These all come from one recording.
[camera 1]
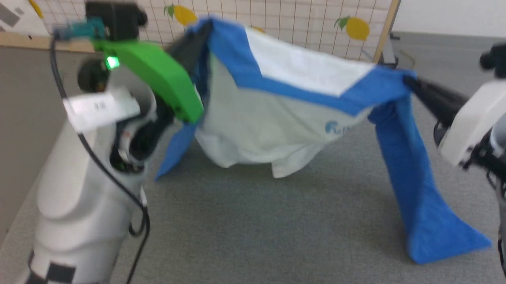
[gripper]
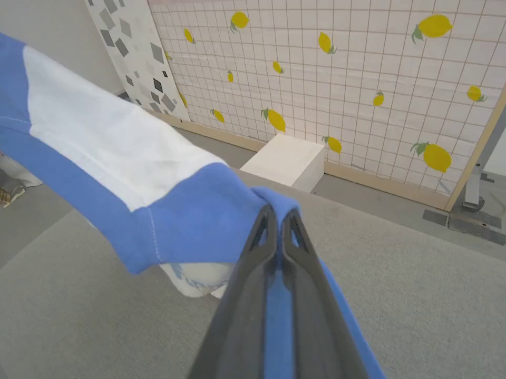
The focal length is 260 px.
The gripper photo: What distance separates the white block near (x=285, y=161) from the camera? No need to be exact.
97 cm

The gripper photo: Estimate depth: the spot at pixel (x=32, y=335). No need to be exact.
41 cm

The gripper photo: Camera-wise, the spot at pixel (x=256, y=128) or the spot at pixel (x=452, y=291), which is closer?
The spot at pixel (x=452, y=291)

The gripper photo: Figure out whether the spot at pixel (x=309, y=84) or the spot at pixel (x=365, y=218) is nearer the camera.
The spot at pixel (x=365, y=218)

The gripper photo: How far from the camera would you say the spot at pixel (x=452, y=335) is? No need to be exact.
30 cm

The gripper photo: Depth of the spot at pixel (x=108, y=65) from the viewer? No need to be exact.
190 cm

